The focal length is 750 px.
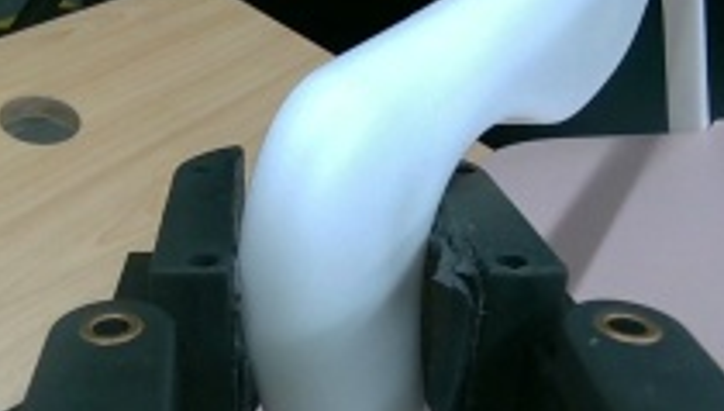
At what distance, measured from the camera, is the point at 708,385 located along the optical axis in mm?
71

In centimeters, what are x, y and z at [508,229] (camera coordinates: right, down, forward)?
(1.7, 0.3, 9.3)

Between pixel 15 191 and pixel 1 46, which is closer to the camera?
pixel 15 191

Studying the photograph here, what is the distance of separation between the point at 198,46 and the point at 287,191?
510mm

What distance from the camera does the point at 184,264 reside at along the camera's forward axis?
83 mm

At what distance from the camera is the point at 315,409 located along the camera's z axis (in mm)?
92

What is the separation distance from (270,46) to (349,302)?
536mm

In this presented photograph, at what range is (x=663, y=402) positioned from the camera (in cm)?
6.8

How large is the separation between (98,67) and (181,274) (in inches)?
18.47

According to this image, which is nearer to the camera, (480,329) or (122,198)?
(480,329)

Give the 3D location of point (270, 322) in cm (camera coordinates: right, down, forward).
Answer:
(-1.1, 1.4, 8.7)

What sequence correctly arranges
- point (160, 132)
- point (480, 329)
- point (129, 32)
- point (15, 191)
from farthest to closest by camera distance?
point (129, 32) > point (160, 132) > point (15, 191) > point (480, 329)

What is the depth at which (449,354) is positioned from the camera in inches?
3.48

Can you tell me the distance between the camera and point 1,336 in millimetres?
330

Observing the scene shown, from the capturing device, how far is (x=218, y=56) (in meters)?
0.57

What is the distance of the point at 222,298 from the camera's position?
0.269 ft

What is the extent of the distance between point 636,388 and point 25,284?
344 millimetres

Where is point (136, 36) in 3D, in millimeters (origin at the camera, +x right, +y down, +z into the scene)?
(-170, -127, 552)

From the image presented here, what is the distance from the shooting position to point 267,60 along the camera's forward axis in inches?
23.03

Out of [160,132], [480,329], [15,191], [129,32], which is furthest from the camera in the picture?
[129,32]

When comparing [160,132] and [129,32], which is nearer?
[160,132]

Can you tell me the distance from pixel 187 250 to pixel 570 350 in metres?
0.04
